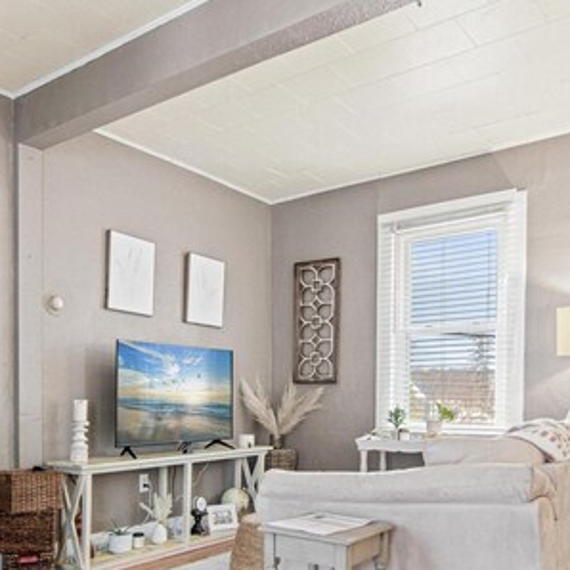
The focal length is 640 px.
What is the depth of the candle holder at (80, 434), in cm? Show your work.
Edges: (81, 398), (79, 463)
True size ~ 39.7 cm
Size in the image = sqrt((81 - 79)**2 + (463 - 398)**2) = 65 px
Depth = focal length * true size / size in the image = 640 * 39.7 / 65 = 390.9 cm
